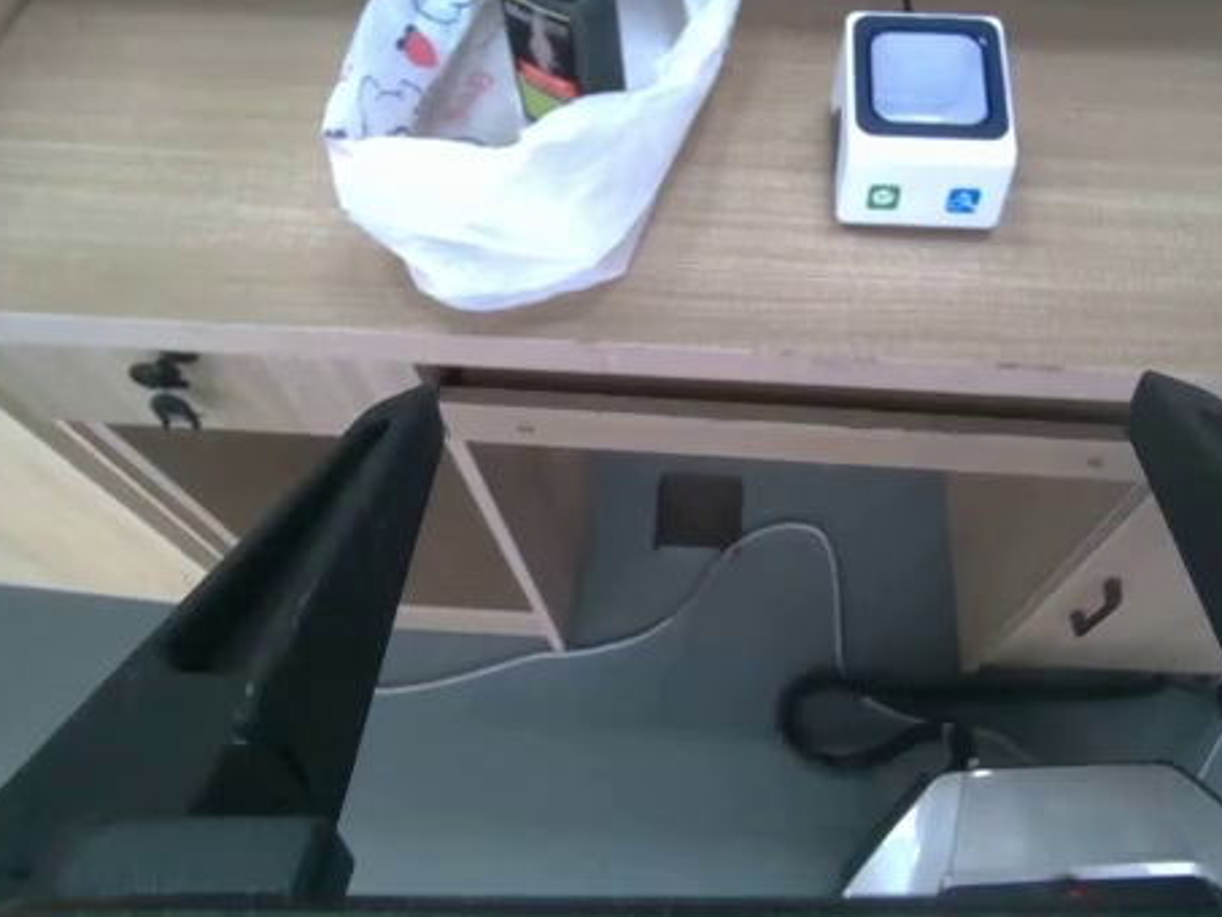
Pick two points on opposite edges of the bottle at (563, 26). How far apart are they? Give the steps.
Actual size ≈ 6.7 cm
Opposite edges: (508, 37), (619, 16)
Size in pixels = √((619 − 508)² + (37 − 16)²) = 113 px
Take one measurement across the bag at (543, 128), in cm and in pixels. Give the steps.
Actual size ≈ 19.3 cm
Opposite edges: (325, 128), (686, 128)
Size in pixels = 686 − 325 = 361 px
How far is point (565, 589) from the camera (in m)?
1.095
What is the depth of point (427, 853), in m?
1.012
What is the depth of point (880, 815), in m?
1.037
